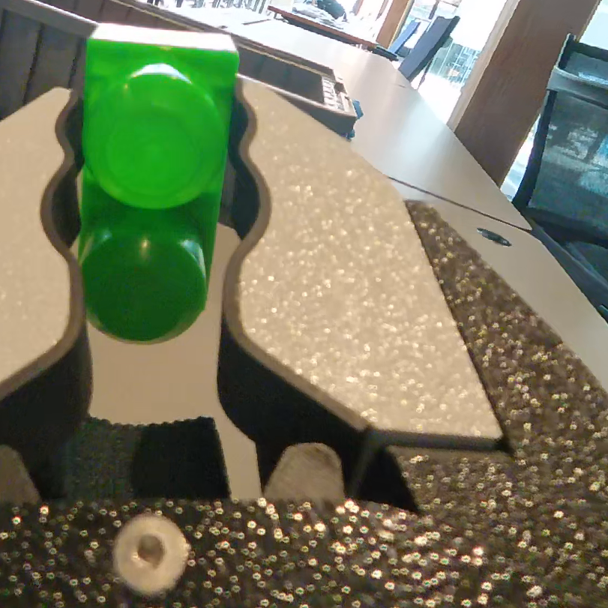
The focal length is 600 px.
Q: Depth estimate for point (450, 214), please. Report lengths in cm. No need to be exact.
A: about 70cm
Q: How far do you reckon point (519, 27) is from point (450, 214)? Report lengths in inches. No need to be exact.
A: about 49in
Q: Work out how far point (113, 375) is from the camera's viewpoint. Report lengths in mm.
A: about 255mm
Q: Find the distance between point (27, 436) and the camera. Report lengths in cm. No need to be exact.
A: about 7cm
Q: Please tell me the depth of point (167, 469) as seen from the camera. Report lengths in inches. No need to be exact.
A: about 9in
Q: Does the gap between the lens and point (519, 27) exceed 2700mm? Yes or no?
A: no
